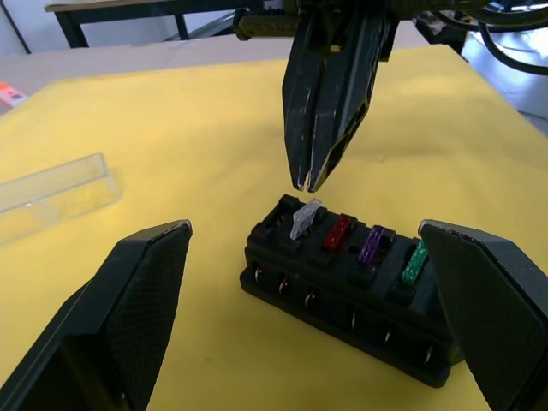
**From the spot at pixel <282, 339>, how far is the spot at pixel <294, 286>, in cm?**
2.3 cm

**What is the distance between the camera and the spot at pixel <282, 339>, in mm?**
Its depth is about 141 mm.

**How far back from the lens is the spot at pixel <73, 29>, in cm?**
Estimated at 102.5 cm.

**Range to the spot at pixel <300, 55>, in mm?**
129 mm, roughly.

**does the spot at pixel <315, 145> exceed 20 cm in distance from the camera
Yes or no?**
no

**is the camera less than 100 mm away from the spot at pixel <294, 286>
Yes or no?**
no

